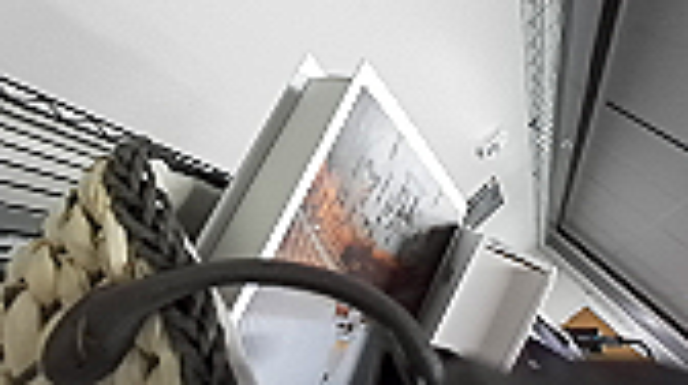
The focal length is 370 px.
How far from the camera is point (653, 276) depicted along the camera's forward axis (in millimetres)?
2837

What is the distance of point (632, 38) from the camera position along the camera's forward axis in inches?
53.11

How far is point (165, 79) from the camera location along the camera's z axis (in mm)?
563

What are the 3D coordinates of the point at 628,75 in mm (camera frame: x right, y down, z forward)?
(1197, -526, 1507)

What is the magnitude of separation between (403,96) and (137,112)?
0.602 metres

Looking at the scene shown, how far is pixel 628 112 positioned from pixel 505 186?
24.36 inches

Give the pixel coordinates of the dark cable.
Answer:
(251,272)

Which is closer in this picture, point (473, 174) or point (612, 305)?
point (473, 174)

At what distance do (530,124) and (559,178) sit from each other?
3.005ft

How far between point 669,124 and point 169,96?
6.298 ft

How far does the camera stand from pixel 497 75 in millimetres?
1113

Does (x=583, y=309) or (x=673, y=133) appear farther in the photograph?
(x=583, y=309)

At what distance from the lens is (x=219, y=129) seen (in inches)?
26.58

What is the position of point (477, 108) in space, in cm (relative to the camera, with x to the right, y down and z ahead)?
(44.1, -30.1, 117.1)

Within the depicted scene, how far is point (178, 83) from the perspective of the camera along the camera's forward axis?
1.893 feet

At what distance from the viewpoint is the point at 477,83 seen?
1.074m

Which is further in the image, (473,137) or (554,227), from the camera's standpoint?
(554,227)

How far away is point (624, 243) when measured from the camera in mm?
2825
